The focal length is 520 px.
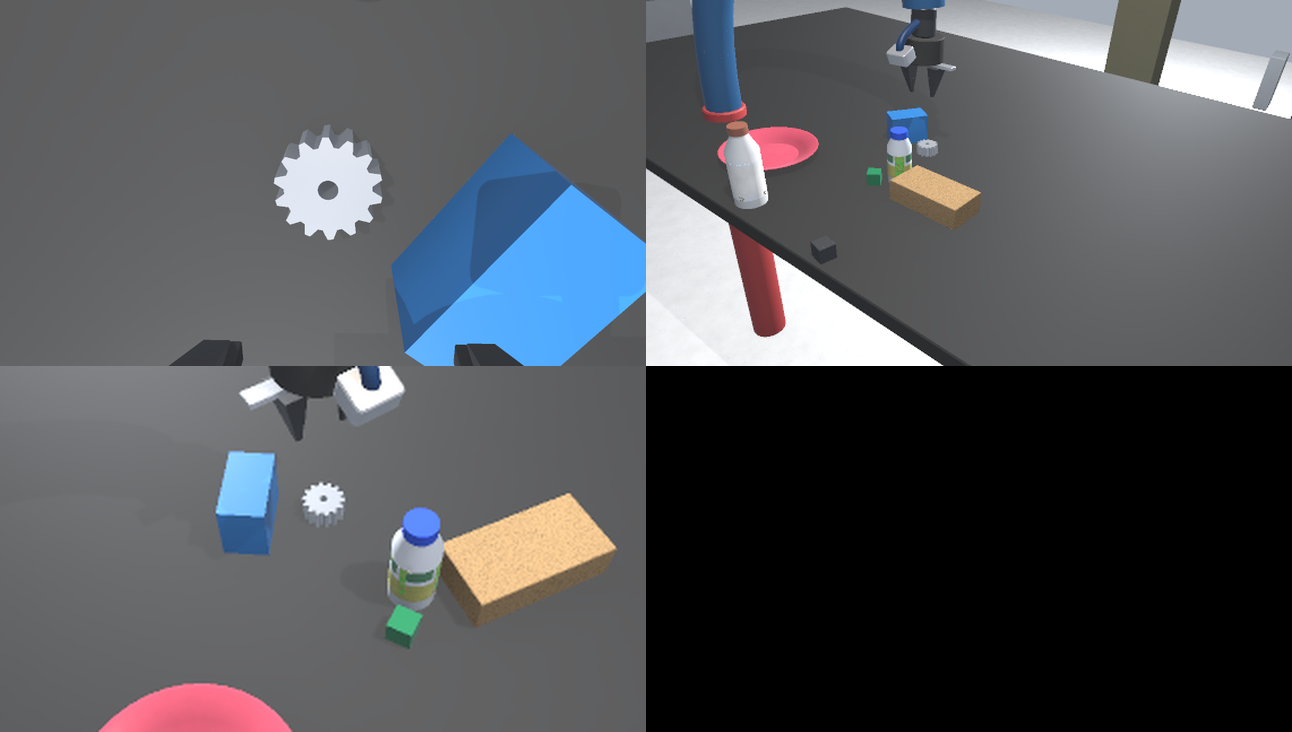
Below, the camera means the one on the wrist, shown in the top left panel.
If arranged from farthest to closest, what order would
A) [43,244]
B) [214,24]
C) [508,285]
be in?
[43,244] → [214,24] → [508,285]

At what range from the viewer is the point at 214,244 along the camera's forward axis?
0.761ft

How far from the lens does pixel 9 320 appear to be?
0.824 feet

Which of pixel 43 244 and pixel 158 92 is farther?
pixel 43 244

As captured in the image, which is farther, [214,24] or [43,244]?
[43,244]

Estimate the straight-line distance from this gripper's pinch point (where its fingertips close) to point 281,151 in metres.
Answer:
0.13

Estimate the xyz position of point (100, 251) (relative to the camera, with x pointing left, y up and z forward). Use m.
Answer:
(0.101, -0.031, 0.236)

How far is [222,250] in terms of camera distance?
23.3 cm

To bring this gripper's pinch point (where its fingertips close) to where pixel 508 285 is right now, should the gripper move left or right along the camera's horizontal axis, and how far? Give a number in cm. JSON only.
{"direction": "right", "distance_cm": 5.4}

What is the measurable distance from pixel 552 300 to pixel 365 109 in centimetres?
9.7

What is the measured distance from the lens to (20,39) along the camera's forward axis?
0.20m

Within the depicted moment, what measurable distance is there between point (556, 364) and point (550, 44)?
115 millimetres

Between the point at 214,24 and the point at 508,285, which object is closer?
the point at 508,285

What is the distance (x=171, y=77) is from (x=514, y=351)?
0.16 meters

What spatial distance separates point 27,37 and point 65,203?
71 millimetres

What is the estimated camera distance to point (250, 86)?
207 millimetres

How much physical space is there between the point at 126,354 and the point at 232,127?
129 millimetres

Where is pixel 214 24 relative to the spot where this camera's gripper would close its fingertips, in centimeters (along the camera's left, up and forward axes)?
(4.6, 9.1, 10.5)

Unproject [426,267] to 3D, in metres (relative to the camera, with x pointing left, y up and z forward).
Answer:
(-0.040, -0.033, 0.200)

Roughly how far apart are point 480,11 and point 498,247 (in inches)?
3.50

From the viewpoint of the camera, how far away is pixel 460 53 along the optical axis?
199mm

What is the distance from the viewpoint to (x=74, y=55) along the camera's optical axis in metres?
0.21

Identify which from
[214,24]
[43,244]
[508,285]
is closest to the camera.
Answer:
[508,285]

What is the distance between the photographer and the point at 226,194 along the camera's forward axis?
8.79 inches

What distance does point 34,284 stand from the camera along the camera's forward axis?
24.3 centimetres

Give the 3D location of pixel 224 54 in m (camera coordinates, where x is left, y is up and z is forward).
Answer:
(0.039, 0.050, 0.203)
